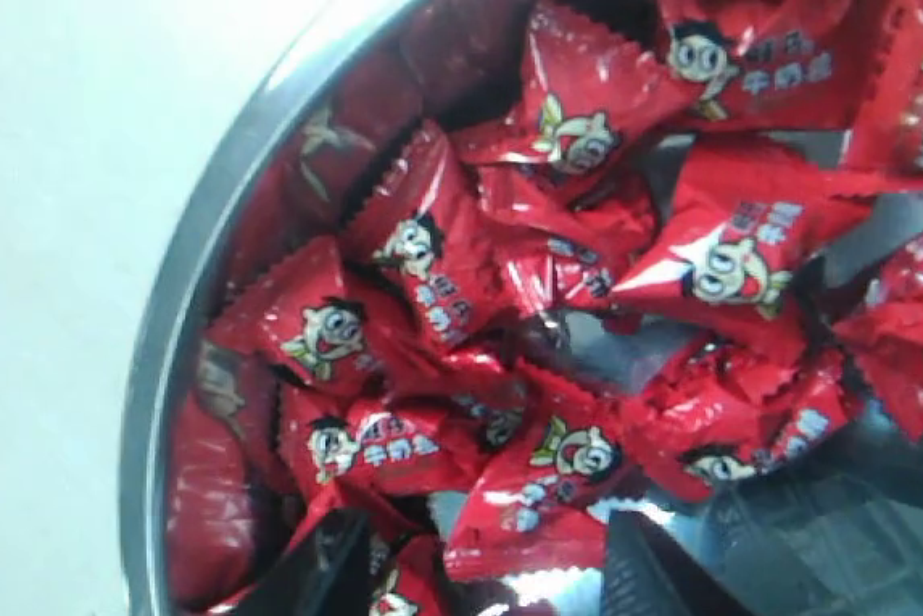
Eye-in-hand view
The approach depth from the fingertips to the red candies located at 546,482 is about 16 millimeters.
